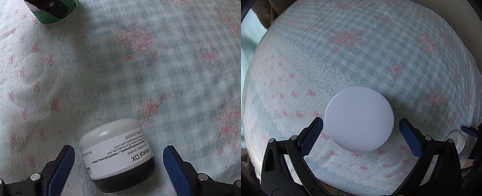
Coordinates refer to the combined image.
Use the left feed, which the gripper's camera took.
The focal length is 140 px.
How far from the camera would you say the soft blue-checked bedspread near (x=164, y=49) is?
15.3 centimeters
between point (x=143, y=139) and point (x=212, y=33) which is further from camera
point (x=212, y=33)
For my depth test, please say which of point (x=114, y=167) and point (x=105, y=72) is the farther object.
point (x=105, y=72)
Give the depth of point (x=59, y=148) relative to the camera.
14.1 centimeters
